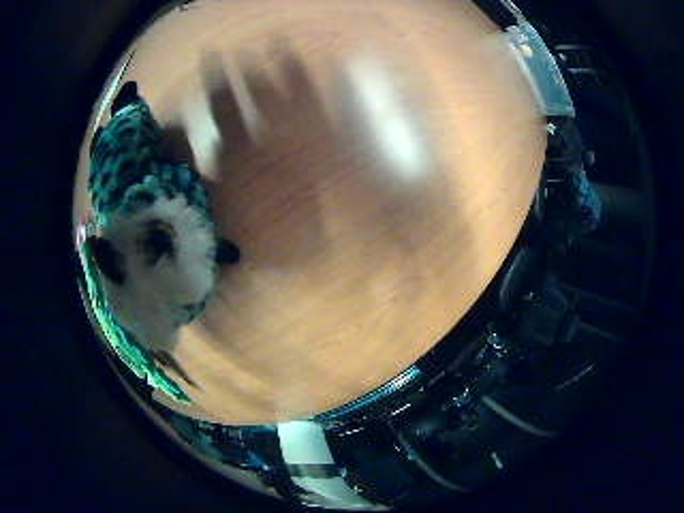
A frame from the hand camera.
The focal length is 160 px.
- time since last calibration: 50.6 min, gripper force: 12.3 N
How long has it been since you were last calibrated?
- It has been 50.6 minutes since my last calibration.
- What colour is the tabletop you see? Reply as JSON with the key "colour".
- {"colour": "light brown"}
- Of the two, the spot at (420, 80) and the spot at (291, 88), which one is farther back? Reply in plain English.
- The spot at (420, 80), it's more distant.
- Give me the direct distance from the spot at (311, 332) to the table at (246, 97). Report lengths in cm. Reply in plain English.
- Somewhere around 17.6 cm.
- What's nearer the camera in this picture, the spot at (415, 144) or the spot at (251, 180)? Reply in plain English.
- The spot at (251, 180) sits closer.
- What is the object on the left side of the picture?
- A plush toy animal.
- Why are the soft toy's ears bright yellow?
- They aren't yellow; they're black.
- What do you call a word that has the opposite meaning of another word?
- A word with the opposite meaning is called an antonym.
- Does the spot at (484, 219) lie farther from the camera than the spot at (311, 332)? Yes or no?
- Yes
